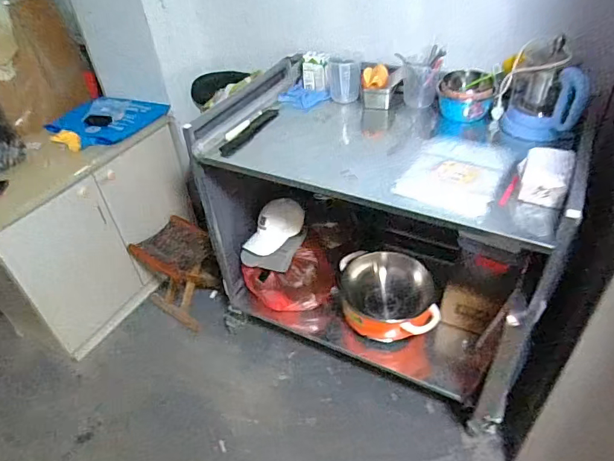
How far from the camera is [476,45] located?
1437 millimetres

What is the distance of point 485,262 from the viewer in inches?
56.87

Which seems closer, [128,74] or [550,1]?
[550,1]

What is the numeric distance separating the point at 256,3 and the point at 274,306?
1213 mm

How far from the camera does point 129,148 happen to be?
184.9 cm

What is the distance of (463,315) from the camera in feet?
5.164

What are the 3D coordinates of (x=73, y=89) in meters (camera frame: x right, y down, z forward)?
(-1.108, -0.669, 2.114)

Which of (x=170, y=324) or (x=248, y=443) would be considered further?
(x=170, y=324)

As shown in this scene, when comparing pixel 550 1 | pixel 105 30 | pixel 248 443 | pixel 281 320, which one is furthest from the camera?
pixel 105 30

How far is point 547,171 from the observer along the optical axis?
3.452 ft

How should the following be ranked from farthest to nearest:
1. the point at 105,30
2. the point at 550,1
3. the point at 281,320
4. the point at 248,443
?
the point at 105,30
the point at 281,320
the point at 248,443
the point at 550,1

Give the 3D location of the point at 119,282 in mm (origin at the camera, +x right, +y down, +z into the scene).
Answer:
(-816, 227, 1933)

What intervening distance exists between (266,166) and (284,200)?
1.070 feet

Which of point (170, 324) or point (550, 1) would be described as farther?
point (170, 324)

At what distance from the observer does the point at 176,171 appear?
2145mm

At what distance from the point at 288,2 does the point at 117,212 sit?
108.8cm

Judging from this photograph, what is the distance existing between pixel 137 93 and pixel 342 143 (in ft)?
3.460

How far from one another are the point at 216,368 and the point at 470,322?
3.289 ft

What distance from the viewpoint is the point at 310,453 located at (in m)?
1.456

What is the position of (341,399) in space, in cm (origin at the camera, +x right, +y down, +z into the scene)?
(12.2, 60.8, 159.7)

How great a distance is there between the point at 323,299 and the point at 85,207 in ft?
3.249

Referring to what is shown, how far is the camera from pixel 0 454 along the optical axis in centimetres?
158.0

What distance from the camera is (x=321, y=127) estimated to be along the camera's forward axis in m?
1.537
